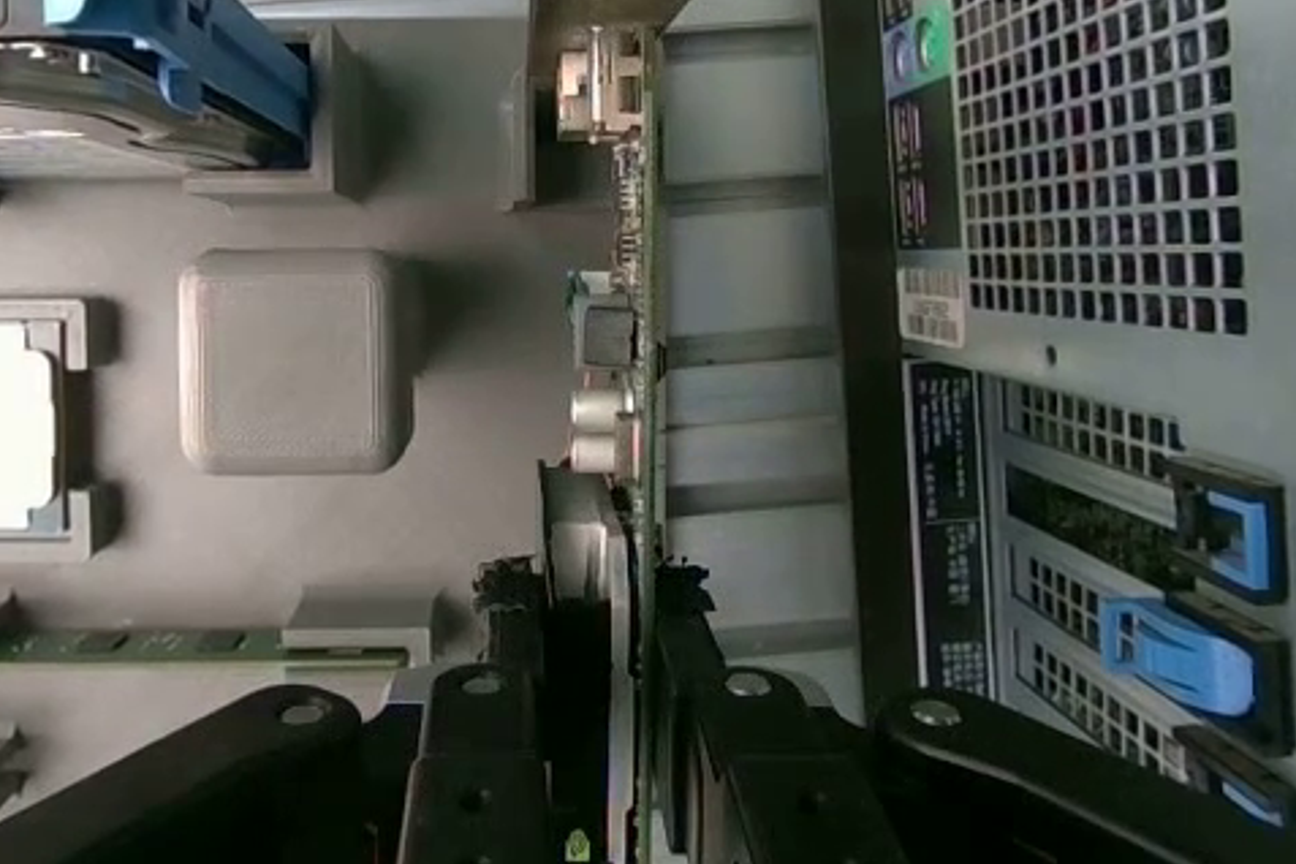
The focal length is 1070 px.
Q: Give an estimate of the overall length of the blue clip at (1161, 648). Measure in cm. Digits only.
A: 2.2
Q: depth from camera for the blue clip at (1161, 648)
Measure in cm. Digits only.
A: 15.2
